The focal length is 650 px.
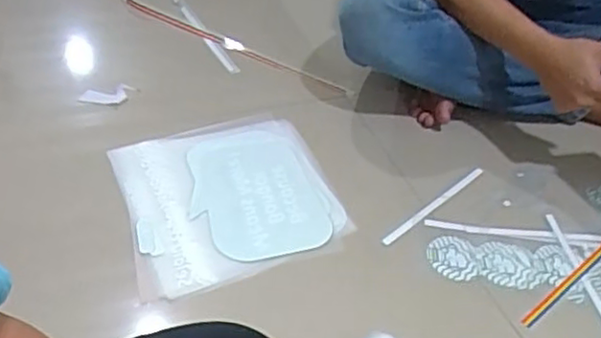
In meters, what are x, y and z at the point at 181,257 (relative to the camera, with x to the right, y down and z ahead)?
(-0.138, 0.101, 0.751)

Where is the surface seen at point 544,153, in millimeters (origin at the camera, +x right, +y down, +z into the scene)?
(365, -24, 984)

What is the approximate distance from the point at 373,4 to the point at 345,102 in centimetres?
22.7

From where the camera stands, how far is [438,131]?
99.1 cm

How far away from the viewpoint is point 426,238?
82.6 centimetres

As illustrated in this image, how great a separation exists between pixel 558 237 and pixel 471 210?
111mm

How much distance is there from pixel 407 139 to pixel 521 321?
325 mm

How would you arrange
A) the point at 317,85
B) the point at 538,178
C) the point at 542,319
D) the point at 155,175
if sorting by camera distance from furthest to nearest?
the point at 317,85
the point at 538,178
the point at 155,175
the point at 542,319

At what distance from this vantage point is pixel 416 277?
77.4 cm

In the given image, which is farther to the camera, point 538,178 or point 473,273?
point 538,178

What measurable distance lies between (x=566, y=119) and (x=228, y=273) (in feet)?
1.993

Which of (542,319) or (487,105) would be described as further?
(487,105)

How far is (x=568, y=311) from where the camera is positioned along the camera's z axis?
76.3 cm

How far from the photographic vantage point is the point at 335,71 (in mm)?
1021

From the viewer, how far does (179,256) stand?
0.751m

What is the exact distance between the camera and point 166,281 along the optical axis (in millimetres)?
733

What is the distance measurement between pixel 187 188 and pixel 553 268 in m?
0.465

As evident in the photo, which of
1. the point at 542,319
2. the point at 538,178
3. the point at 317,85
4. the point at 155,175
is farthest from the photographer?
the point at 317,85

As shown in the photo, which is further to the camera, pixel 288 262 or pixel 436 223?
pixel 436 223

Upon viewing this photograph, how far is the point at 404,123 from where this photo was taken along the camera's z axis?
39.47 inches

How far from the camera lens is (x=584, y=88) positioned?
789mm

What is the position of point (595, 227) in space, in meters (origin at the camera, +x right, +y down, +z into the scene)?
(0.380, 0.074, 0.858)

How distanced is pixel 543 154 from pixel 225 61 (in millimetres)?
507
